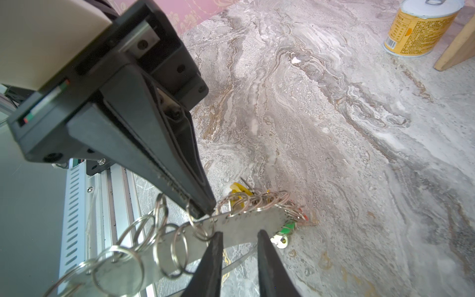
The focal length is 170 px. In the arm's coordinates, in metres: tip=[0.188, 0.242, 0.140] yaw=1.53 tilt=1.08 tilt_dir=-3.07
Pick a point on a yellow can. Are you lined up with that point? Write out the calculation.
Yellow can: at (424, 19)
Going straight down, the gripper lands at: (260, 253)
Offset right in the image ≈ 0.278 m
Offset up in the image ≈ 0.277 m
Image right, in the arm's axes = (cos(yaw), sin(yaw)) = (cos(1.53), sin(1.53)) = (0.041, 0.999)
Image up, in the arm's axes = (-sin(yaw), cos(yaw)) = (-0.999, 0.041)
Move = offset right * image right + offset up * image up = 0.278 * (0.041, 0.999) + 0.277 * (-0.999, 0.041) = (-0.265, 0.289) m
Target = tip + move = (0.188, 0.242) + (-0.265, 0.289) = (-0.077, 0.531) m
Length of the move = sqrt((-0.265)^2 + 0.289^2) = 0.392 m
Lined up (within 0.02 m)? 0.392 >= 0.02, so no
